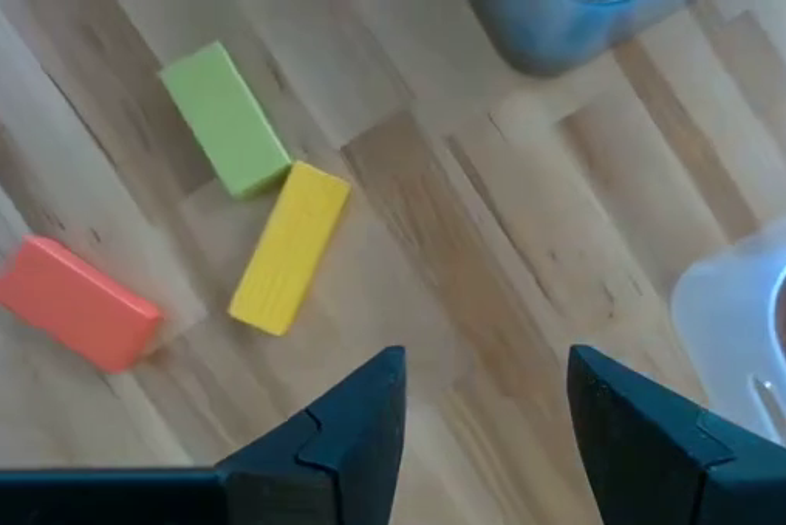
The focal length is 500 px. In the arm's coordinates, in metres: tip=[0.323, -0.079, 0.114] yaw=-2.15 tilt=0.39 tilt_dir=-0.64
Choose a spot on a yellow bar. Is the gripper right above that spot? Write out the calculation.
Yellow bar: pixel (273, 287)
Spot straight below the gripper: (460, 326)
Offset right in the picture ≈ -0.082 m
Offset up in the picture ≈ 0.018 m
Picture right, in the arm's axes = (cos(yaw), sin(yaw)) = (cos(-2.15), sin(-2.15)) = (-0.547, -0.837)
Picture up, in the arm's axes = (-sin(yaw), cos(yaw)) = (0.837, -0.547)
Move = offset right × picture right + offset up × picture up = -0.082 × (-0.547, -0.837) + 0.018 × (0.837, -0.547) = (0.060, 0.059) m
Goal = tip + move = (0.323, -0.079) + (0.060, 0.059) = (0.383, -0.020) m
Length of the move = √(0.060² + 0.059²) = 0.084 m
Lined up (within 0.02 m)? 0.084 ≥ 0.02, so no
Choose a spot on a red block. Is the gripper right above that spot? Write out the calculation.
Red block: pixel (62, 296)
Spot straight below the gripper: (460, 326)
Offset right in the picture ≈ -0.169 m
Offset up in the picture ≈ 0.014 m
Picture right, in the arm's axes = (cos(yaw), sin(yaw)) = (cos(-2.15), sin(-2.15)) = (-0.547, -0.837)
Picture up, in the arm's axes = (-sin(yaw), cos(yaw)) = (0.837, -0.547)
Move = offset right × picture right + offset up × picture up = -0.169 × (-0.547, -0.837) + 0.014 × (0.837, -0.547) = (0.104, 0.134) m
Goal = tip + move = (0.323, -0.079) + (0.104, 0.134) = (0.427, 0.055) m
Length of the move = √(0.104² + 0.134²) = 0.170 m
Lined up (within 0.02 m)? 0.170 ≥ 0.02, so no
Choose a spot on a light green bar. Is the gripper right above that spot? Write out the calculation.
Light green bar: pixel (217, 106)
Spot straight below the gripper: (460, 326)
Offset right in the picture ≈ -0.105 m
Offset up in the picture ≈ 0.095 m
Picture right, in the arm's axes = (cos(yaw), sin(yaw)) = (cos(-2.15), sin(-2.15)) = (-0.547, -0.837)
Picture up, in the arm's axes = (-sin(yaw), cos(yaw)) = (0.837, -0.547)
Move = offset right × picture right + offset up × picture up = -0.105 × (-0.547, -0.837) + 0.095 × (0.837, -0.547) = (0.137, 0.036) m
Goal = tip + move = (0.323, -0.079) + (0.137, 0.036) = (0.460, -0.043) m
Length of the move = √(0.137² + 0.036²) = 0.142 m
Lined up (within 0.02 m)? 0.142 ≥ 0.02, so no
